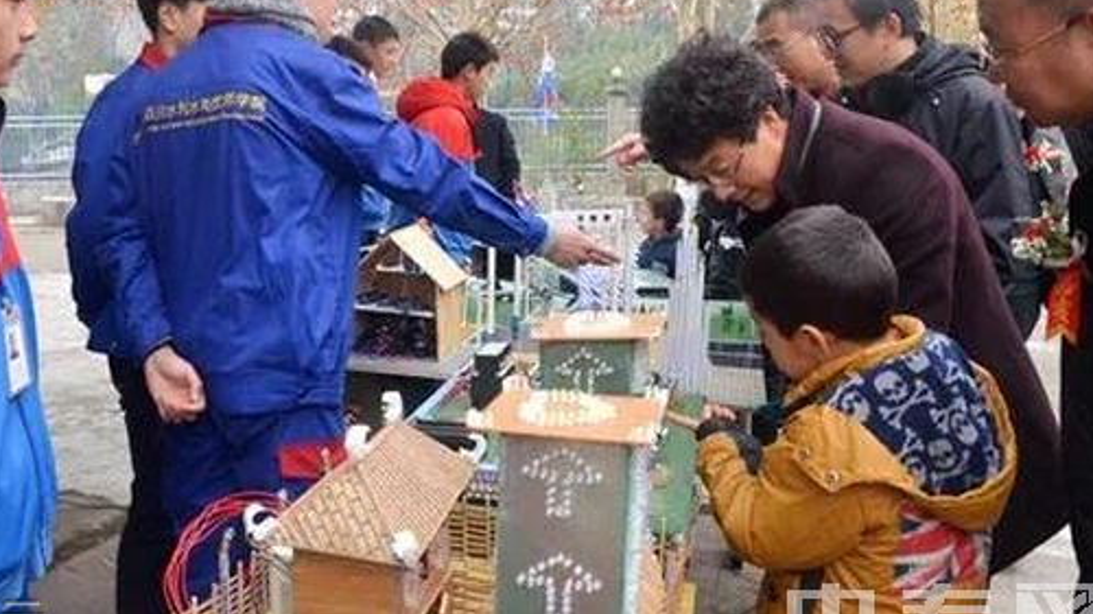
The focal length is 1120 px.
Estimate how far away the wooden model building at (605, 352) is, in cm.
180.2
